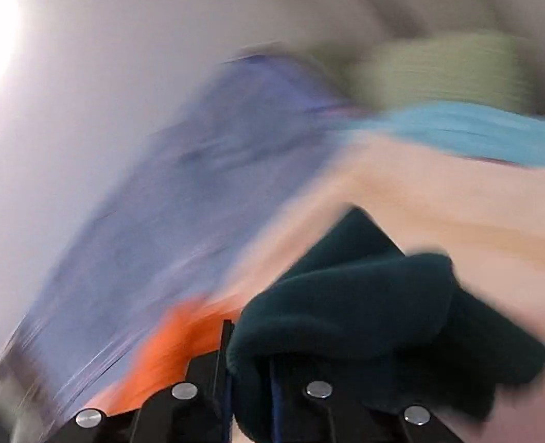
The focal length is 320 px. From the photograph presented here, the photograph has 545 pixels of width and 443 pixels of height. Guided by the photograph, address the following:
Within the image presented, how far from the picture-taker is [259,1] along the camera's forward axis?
1.140 metres

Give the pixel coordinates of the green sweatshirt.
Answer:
[360, 305]

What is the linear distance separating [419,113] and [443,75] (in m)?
0.118

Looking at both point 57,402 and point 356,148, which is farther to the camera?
point 57,402

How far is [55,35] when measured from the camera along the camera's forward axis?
0.950 metres

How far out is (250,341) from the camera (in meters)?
0.087

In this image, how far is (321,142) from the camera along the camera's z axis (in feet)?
3.031

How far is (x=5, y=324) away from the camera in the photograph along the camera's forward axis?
3.667 ft

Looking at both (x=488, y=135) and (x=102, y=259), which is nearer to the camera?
(x=488, y=135)

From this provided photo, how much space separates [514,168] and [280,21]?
1.199 meters

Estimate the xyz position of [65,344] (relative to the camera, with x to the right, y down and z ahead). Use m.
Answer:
(-0.823, 0.476, 0.990)

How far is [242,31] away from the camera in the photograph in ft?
3.784

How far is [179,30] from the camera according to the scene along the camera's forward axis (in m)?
1.090

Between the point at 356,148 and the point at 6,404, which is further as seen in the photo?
the point at 6,404

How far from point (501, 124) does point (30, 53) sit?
5.381 feet

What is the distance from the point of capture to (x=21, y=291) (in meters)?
1.115

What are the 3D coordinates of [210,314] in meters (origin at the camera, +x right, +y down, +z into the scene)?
(-0.103, 0.155, 0.504)

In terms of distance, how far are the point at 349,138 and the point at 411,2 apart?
0.489 meters
